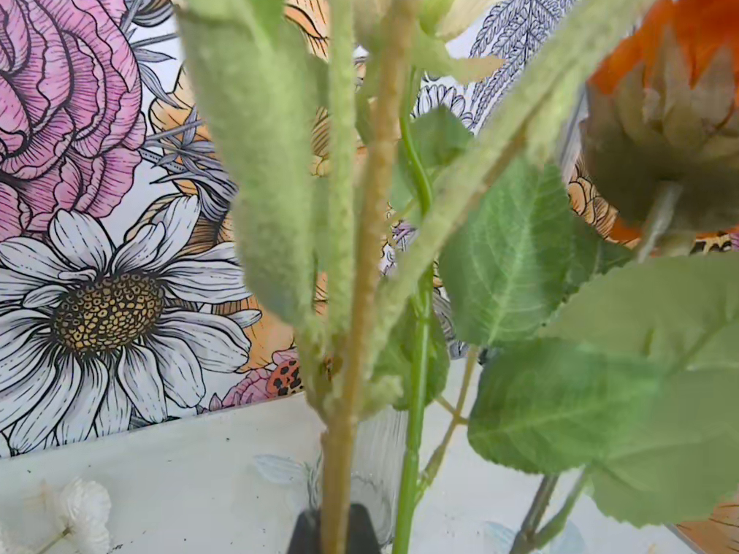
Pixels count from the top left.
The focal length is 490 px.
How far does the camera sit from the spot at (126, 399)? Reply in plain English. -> From the viewpoint of this photo, the spot at (126, 399) is 522 mm away.
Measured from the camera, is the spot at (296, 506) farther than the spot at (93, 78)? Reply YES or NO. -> YES
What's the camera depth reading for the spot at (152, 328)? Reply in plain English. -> The camera depth at the spot at (152, 328) is 503 mm.
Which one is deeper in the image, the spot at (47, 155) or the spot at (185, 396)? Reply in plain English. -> When the spot at (185, 396) and the spot at (47, 155) are compared by camera distance, the farther is the spot at (185, 396).
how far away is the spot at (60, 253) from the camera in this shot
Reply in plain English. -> The range from the camera to the spot at (60, 253) is 425 mm.
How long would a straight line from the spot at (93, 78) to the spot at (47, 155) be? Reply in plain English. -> The segment joining the spot at (93, 78) and the spot at (47, 155) has a length of 72 mm.
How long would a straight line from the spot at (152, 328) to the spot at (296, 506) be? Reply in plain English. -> The spot at (152, 328) and the spot at (296, 506) sit about 223 mm from each other.
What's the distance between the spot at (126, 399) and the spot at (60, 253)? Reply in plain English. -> The Euclidean distance from the spot at (126, 399) to the spot at (60, 253) measures 175 mm.
